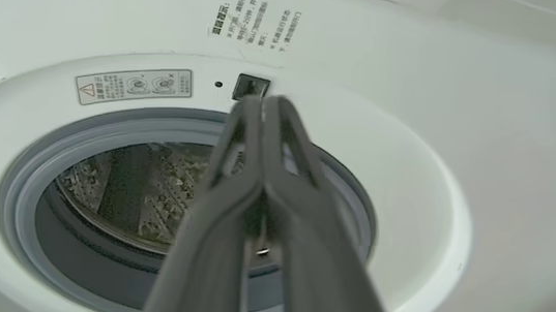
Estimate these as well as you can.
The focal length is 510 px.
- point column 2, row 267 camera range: 52.0 centimeters
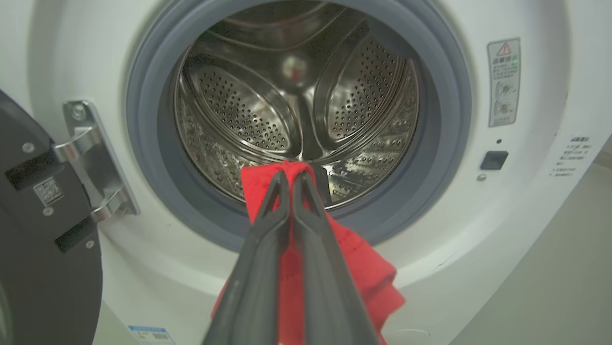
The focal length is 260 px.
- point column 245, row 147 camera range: 69.7 centimeters
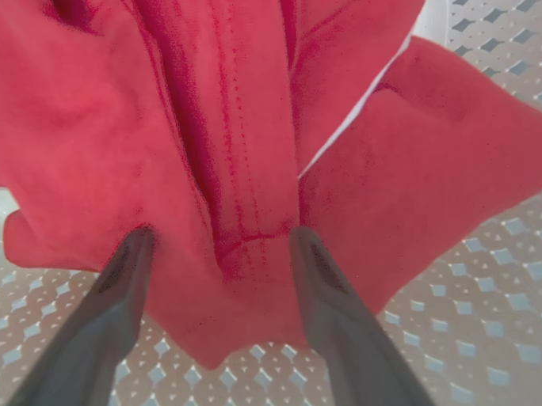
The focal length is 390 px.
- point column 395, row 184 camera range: 13.3 centimeters
